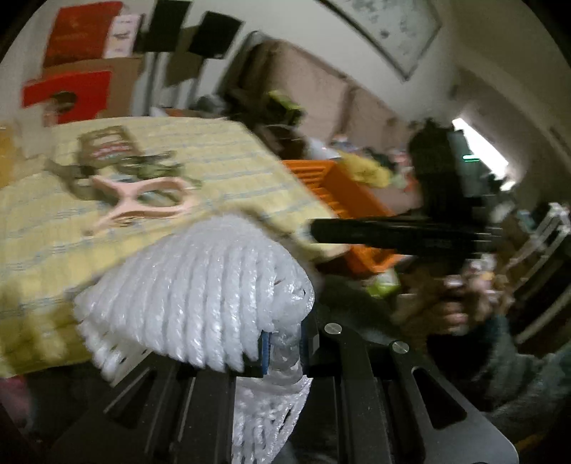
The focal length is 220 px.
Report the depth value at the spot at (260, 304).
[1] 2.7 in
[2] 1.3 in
[1] 2.7 in
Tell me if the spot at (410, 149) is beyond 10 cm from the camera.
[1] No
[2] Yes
[2] Yes
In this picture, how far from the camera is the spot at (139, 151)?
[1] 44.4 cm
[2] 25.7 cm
[2] 25.7 cm
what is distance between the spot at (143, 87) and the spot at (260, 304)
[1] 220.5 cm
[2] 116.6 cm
[2] 116.6 cm
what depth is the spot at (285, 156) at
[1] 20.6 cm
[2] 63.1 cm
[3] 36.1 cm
[2] 63.1 cm
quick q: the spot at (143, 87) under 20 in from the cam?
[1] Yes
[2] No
[2] No
